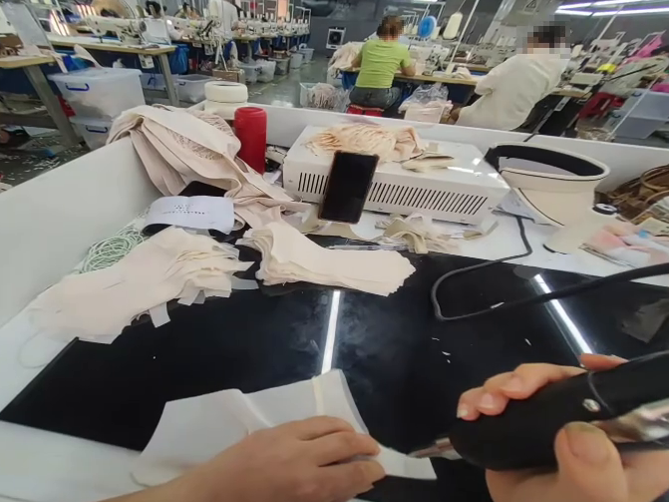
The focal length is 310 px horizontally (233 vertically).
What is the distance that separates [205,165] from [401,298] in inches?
16.47

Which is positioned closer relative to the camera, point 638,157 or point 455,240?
point 455,240

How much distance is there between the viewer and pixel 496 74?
234.2 centimetres

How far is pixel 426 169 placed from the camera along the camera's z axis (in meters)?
0.574

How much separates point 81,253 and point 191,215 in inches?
6.59

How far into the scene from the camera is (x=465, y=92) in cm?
298.5

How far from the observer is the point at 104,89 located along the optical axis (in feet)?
5.813

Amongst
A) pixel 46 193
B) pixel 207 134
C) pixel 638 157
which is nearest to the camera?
pixel 46 193

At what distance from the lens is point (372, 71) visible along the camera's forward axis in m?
2.452

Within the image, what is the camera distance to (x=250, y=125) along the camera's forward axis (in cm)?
57.9

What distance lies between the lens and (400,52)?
244.0cm

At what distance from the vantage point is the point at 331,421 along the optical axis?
0.242m

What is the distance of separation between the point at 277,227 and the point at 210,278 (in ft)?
0.443

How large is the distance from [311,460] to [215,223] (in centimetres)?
40.0

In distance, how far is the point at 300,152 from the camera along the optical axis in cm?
58.4

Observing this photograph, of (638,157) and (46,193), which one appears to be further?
(638,157)

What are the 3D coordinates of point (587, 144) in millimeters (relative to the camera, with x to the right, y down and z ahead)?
(567, -319, 811)

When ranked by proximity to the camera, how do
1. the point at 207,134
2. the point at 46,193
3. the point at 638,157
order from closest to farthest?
the point at 46,193 → the point at 207,134 → the point at 638,157

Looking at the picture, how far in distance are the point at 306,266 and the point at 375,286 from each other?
102mm

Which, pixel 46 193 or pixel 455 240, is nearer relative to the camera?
pixel 46 193

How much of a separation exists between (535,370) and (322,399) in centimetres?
18.6

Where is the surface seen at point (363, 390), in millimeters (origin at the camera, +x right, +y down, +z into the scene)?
(28, 189, 316)

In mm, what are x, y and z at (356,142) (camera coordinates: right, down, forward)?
(34, -246, 548)
